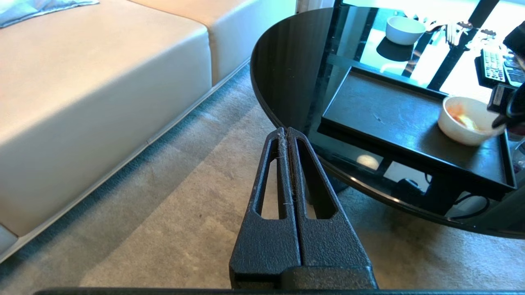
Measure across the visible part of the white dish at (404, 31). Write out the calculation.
Physical size ≈ 10.6 cm
Edge pixels: (386, 28), (422, 34)
Size in pixels = √((422 − 386)² + (34 − 28)²) = 36 px
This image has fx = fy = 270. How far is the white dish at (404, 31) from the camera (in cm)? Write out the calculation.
Depth = focal length × physical size ÷ size in pixels = 270 × 10.6 ÷ 36 = 79.5 cm
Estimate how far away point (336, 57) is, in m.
0.768
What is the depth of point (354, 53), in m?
0.794
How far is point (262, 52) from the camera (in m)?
0.755
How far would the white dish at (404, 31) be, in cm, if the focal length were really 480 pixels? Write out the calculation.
Depth = focal length × physical size ÷ size in pixels = 480 × 10.6 ÷ 36 = 141.3 cm
